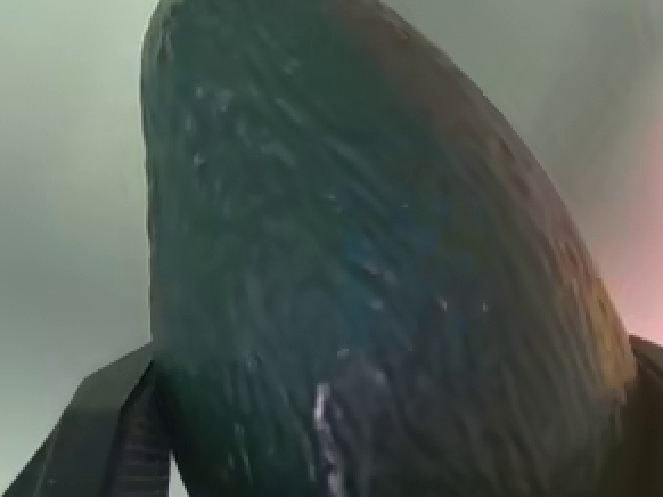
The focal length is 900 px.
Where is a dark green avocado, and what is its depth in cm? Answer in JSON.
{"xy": [395, 365], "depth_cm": 10.1}
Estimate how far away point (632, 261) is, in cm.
19.5
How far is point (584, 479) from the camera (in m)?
0.110
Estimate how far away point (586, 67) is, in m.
0.188
